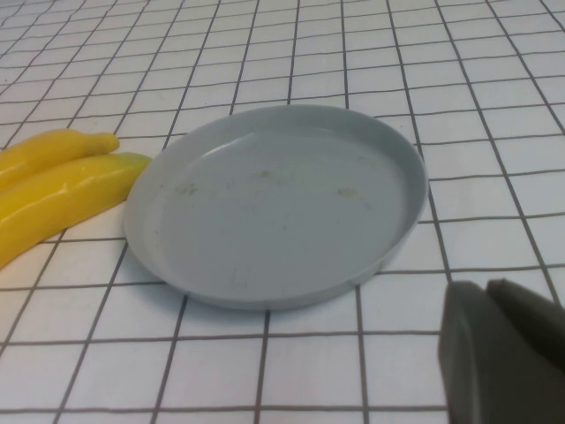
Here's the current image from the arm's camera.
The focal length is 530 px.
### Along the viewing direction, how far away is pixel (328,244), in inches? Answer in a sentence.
Relative to the camera, pixel (328,244) sits at a depth of 12.2 inches.

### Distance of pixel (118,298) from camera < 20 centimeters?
nope

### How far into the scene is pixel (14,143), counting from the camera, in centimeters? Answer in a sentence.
Seen from the camera, pixel (14,143) lies at a depth of 43.5 centimeters.

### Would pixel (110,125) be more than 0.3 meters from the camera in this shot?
yep

